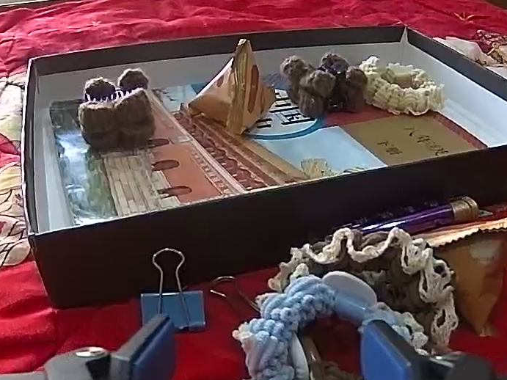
Reading this image like a line of Arabic text, which would you reach first, the brown fuzzy hair clip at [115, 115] or the cream scrunchie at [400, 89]? Format: JSON Answer: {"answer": "the cream scrunchie"}
If the brown fuzzy hair clip and the cream scrunchie were packed into a tray keeping their left-to-right order from the photo, which end would the brown fuzzy hair clip go in, left or right? Format: JSON Answer: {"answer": "left"}
